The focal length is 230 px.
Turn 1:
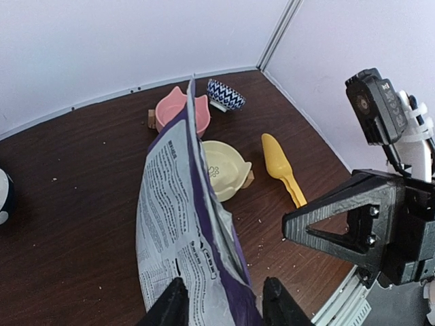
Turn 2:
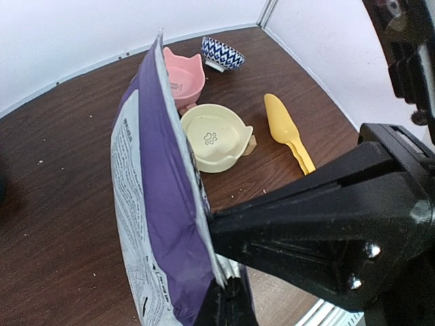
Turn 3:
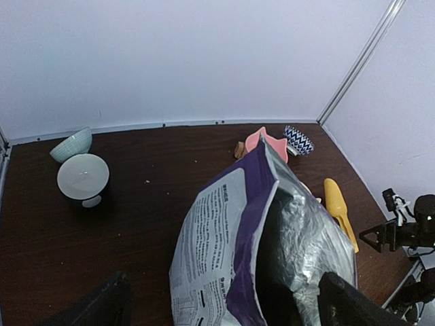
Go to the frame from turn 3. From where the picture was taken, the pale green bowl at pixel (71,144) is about 15.6 inches away.
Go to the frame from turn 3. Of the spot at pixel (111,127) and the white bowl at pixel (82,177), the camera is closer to the white bowl at pixel (82,177).
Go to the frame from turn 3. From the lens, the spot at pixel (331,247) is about 6.5 inches away.
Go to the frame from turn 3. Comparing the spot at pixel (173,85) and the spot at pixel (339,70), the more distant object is the spot at pixel (339,70).
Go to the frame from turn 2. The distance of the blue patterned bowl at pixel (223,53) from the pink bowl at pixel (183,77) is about 4.0 inches.
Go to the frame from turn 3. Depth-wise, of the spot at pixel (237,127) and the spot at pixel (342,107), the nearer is the spot at pixel (237,127).
